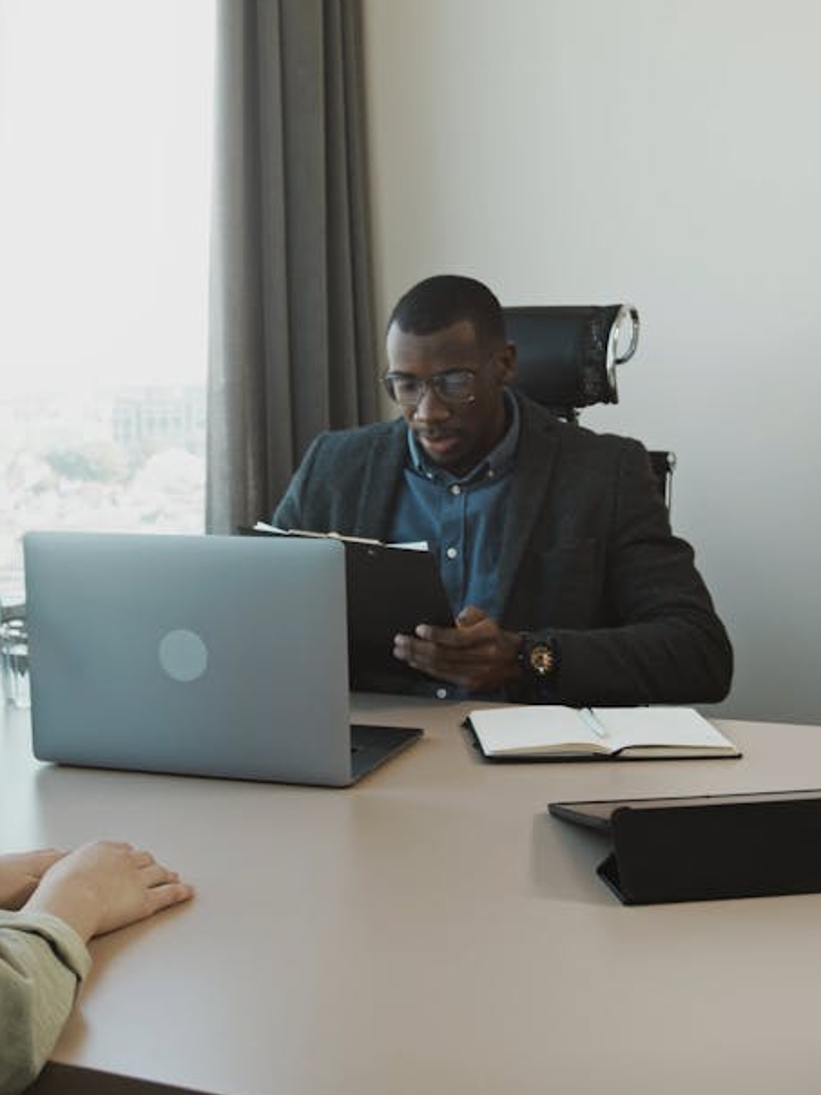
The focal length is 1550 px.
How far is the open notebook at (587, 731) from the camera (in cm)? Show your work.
Edge pixels: (470, 734), (723, 734)
Real size ≈ 29.7 cm
Size in pixels = 723 - 470 = 253 px
Depth = focal length * real size / size in pixels = 1550 * 29.7 / 253 = 182.0 cm
